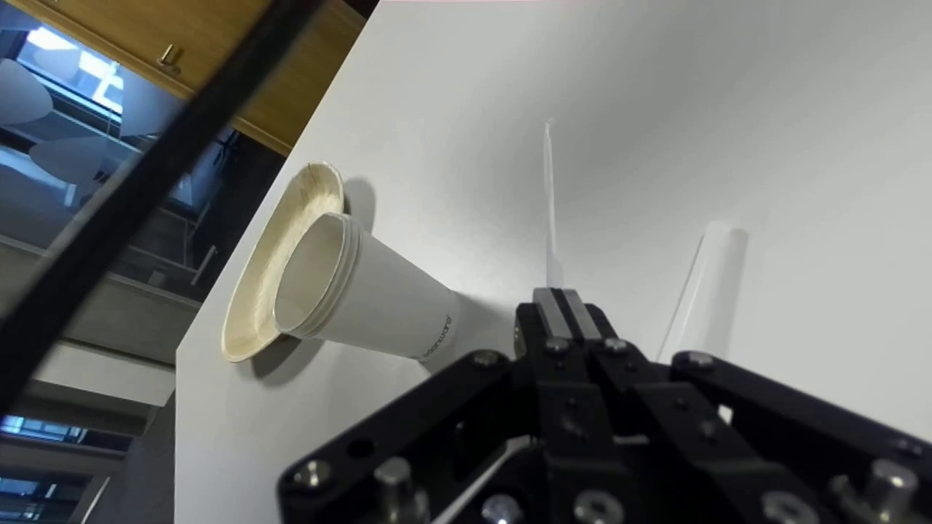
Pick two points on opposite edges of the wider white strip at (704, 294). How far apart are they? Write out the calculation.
Real span ~ 2.2 cm
Edge pixels: (684, 287), (736, 306)
Apparent span = sqrt((736 - 684)**2 + (306 - 287)**2) = 55 px
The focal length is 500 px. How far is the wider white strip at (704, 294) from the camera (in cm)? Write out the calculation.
Distance from the camera = focal length * real span / apparent span = 500 * 2.2 / 55 = 20.0 cm
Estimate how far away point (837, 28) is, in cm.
22.1
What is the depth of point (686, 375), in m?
0.117
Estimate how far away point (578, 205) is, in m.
0.294
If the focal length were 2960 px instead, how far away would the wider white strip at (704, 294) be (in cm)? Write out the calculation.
Distance from the camera = focal length * real span / apparent span = 2960 * 2.2 / 55 = 118.4 cm
